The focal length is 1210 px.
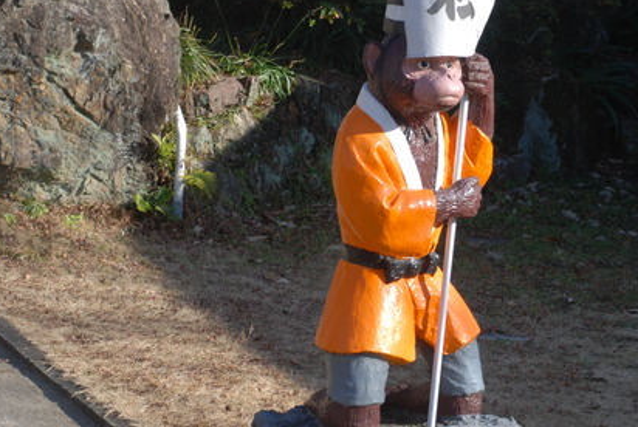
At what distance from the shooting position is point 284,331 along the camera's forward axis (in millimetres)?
6647

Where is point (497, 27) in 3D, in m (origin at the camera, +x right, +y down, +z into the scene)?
(1.57, -1.64, 10.50)

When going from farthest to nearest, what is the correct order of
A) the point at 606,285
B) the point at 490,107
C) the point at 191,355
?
the point at 606,285 > the point at 191,355 > the point at 490,107

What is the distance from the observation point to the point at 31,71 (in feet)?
26.8

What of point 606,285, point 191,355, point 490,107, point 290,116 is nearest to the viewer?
point 490,107

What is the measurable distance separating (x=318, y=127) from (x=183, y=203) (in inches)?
59.4

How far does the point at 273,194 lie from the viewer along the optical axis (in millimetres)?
9299

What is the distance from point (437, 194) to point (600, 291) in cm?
399

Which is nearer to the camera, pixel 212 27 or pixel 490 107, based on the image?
pixel 490 107

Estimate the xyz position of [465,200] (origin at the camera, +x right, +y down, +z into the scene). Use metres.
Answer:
(0.49, -0.04, 4.04)

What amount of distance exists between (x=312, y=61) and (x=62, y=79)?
2.51 metres

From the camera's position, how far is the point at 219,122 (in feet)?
30.0

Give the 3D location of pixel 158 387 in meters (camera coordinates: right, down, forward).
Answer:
(-0.72, 0.78, 5.48)

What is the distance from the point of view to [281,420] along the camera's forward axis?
4.24 metres

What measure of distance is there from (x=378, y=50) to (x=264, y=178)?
5216 mm

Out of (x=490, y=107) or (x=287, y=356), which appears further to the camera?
(x=287, y=356)

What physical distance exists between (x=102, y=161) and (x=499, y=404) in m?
3.93

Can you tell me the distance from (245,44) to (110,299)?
3.80 m

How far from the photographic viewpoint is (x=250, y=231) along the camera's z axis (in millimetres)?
8739

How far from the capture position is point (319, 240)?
8.64 meters

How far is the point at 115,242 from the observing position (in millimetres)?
8057

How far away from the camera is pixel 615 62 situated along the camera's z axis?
458 inches

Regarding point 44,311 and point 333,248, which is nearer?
point 44,311
